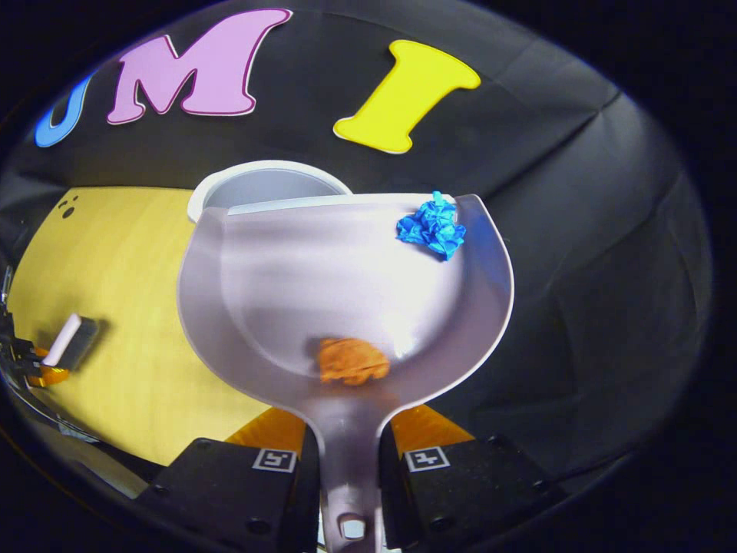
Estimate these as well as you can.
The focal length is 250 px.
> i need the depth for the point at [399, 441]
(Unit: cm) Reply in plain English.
Relative to the camera, the point at [399, 441] sits at a depth of 8.0 centimetres.
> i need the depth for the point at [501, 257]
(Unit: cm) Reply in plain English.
Relative to the camera, the point at [501, 257] sits at a depth of 14.6 centimetres.
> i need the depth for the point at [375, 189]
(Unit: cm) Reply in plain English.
Relative to the camera, the point at [375, 189] sits at a depth of 52.9 centimetres.
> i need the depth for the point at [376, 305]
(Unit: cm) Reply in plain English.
Relative to the camera, the point at [376, 305] sits at a depth of 17.2 centimetres.
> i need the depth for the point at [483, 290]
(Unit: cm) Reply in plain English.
Relative to the camera, the point at [483, 290] sits at a depth of 15.6 centimetres.
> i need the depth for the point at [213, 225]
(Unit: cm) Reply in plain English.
Relative to the camera, the point at [213, 225] sits at a depth of 16.6 centimetres.
